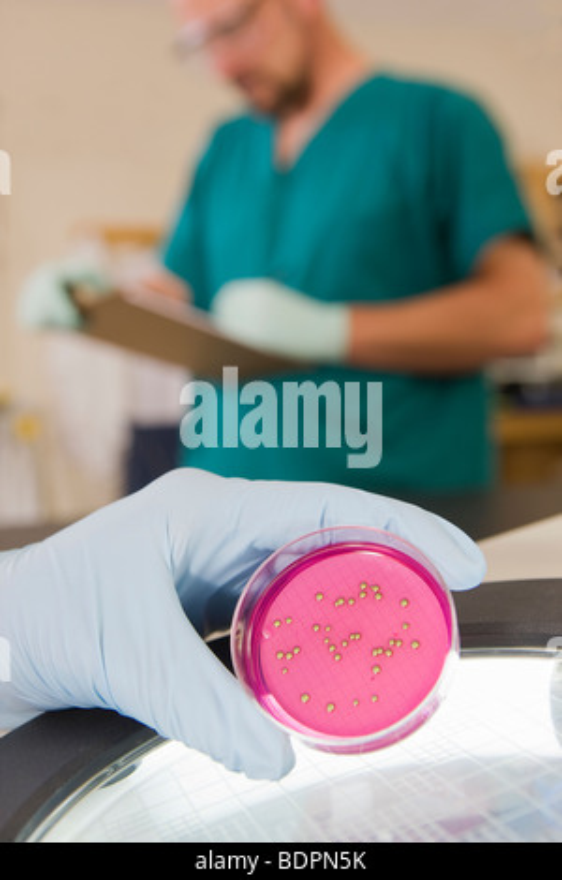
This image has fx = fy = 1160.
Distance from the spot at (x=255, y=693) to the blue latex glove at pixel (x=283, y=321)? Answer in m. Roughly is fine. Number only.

0.7

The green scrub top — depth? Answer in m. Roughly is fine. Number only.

1.6

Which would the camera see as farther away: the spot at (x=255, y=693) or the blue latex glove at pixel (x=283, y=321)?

blue latex glove at pixel (x=283, y=321)

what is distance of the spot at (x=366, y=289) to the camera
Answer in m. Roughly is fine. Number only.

1.6

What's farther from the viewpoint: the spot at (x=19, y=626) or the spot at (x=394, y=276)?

spot at (x=394, y=276)

